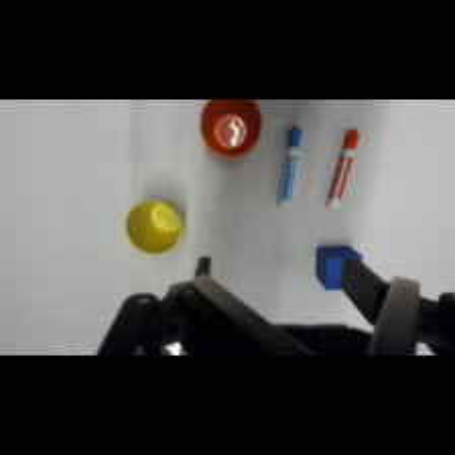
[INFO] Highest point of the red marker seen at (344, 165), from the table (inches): 0.8
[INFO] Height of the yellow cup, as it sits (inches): 2.6
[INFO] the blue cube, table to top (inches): 2.3
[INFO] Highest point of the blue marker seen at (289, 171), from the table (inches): 0.7
